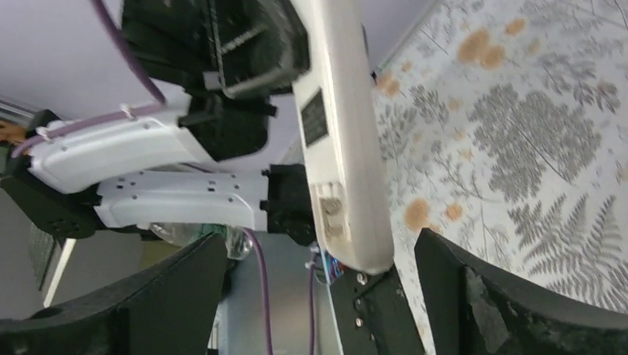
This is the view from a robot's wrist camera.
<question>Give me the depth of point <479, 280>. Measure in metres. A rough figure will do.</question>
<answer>Close to 0.09 m.</answer>
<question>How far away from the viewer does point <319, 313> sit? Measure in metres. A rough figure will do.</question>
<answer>0.57 m.</answer>
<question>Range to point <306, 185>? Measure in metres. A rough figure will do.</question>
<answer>The depth is 0.48 m.</answer>
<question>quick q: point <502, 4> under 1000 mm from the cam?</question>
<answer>yes</answer>
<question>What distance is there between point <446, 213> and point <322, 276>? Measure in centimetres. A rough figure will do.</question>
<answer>I get 23 cm.</answer>
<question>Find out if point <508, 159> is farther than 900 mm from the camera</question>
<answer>no</answer>
